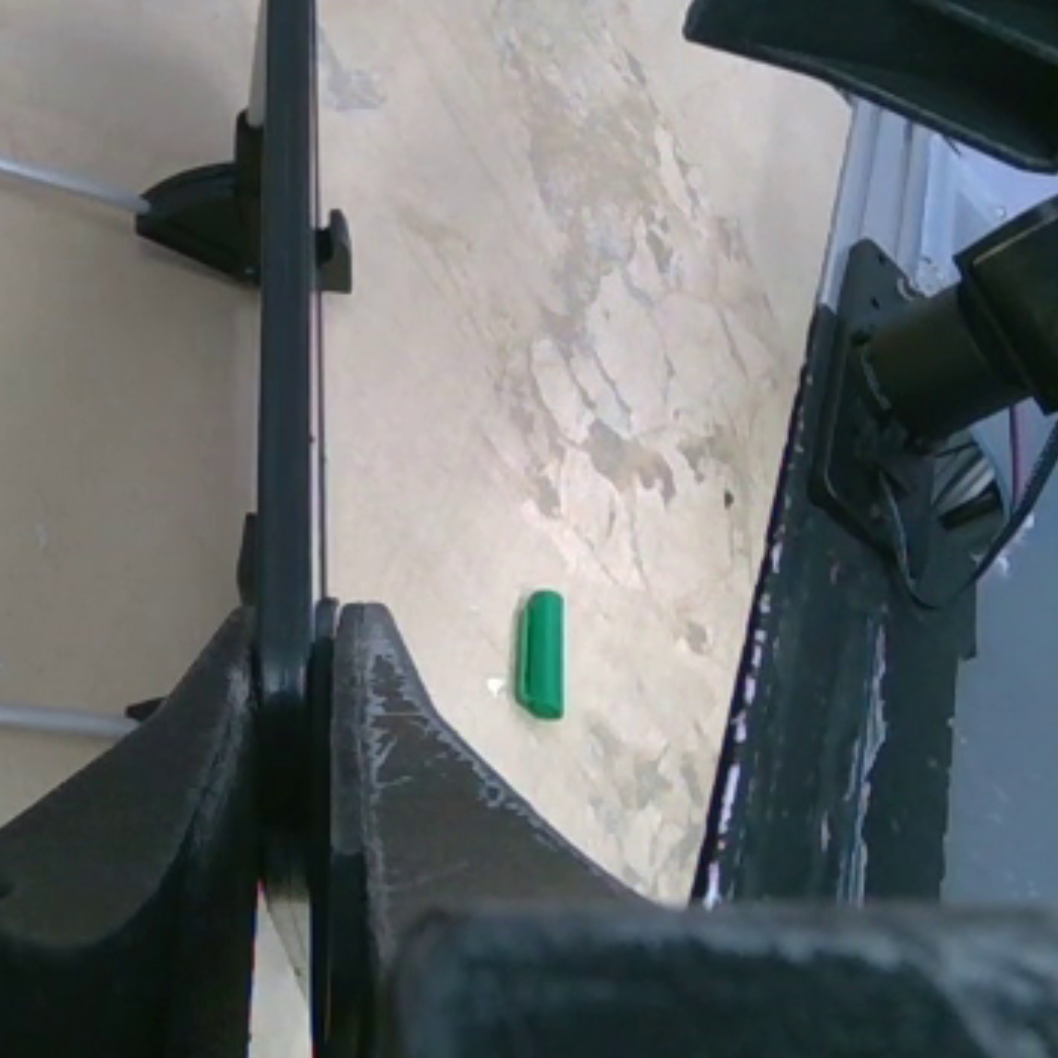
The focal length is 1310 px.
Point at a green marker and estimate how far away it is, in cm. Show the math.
Location: (541, 622)
Edge pixels: (539, 592), (539, 716)
Size in the image = 716 - 592 = 124 px
True size: about 4.1 cm
Depth = focal length * true size / size in the image = 1310 * 4.1 / 124 = 43.3 cm
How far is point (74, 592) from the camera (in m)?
0.33
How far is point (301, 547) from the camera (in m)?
0.14
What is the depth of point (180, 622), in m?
0.35
